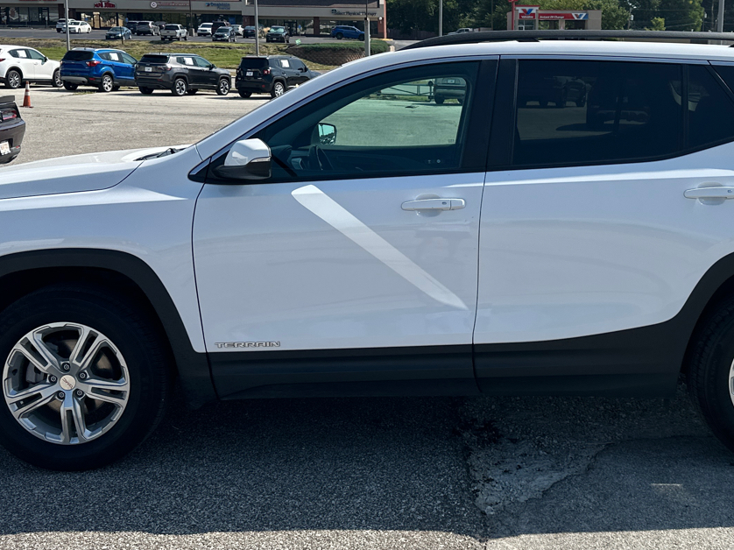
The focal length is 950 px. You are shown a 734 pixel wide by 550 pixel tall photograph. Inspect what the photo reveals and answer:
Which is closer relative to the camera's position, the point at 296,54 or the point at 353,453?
the point at 353,453

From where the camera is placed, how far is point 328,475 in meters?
4.14

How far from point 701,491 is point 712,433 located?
542mm

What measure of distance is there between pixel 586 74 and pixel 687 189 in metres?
0.66

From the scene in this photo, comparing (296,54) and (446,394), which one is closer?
(446,394)

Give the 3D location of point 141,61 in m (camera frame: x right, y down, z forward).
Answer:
(-8.97, -8.58, 38.51)

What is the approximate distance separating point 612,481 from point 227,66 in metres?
63.2

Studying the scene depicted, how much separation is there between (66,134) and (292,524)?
17549 mm

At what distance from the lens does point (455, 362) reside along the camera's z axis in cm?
395

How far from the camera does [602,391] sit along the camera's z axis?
13.2ft

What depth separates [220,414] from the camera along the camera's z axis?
16.0ft

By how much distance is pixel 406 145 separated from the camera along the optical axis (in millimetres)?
4087

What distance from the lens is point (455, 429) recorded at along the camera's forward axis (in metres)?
4.61

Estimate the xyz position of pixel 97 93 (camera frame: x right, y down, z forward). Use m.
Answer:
(-10.86, -7.43, 39.37)

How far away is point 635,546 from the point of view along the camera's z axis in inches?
138

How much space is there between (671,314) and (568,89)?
3.44 ft

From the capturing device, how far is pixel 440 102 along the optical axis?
4.05m

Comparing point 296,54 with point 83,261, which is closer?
point 83,261

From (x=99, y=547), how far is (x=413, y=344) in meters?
1.39

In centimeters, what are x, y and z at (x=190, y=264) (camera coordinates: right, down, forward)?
(-71, -5, 398)

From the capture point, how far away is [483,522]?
370 cm
